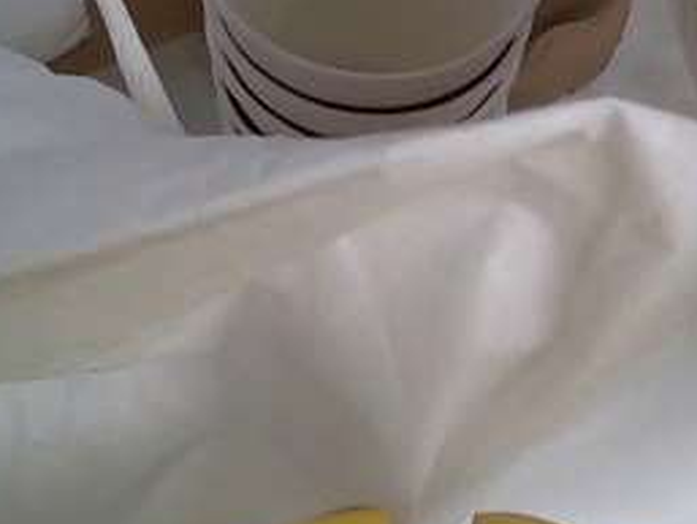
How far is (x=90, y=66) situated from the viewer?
452 millimetres

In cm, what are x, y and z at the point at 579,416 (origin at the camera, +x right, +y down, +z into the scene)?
(2.4, 1.6, 11.2)

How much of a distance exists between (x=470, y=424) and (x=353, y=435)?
0.048 feet

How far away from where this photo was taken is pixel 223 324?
126 millimetres

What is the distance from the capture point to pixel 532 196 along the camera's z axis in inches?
4.03

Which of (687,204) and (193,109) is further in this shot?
(193,109)

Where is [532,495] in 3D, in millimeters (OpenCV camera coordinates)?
(20, 25, 118)

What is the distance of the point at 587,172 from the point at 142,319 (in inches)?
2.26

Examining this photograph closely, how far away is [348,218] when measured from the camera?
0.11 m

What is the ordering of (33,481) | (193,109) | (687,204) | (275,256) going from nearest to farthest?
1. (687,204)
2. (275,256)
3. (33,481)
4. (193,109)

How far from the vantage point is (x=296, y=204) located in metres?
0.11

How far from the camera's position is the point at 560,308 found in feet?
0.35

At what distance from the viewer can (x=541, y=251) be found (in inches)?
4.11

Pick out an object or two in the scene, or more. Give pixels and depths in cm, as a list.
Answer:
- white napkin (391,327): 11.2 cm

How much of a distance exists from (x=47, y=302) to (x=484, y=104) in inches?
6.72

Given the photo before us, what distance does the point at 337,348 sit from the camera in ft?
0.39

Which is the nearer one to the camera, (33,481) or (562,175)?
(562,175)

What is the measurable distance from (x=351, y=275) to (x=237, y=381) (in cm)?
2.5
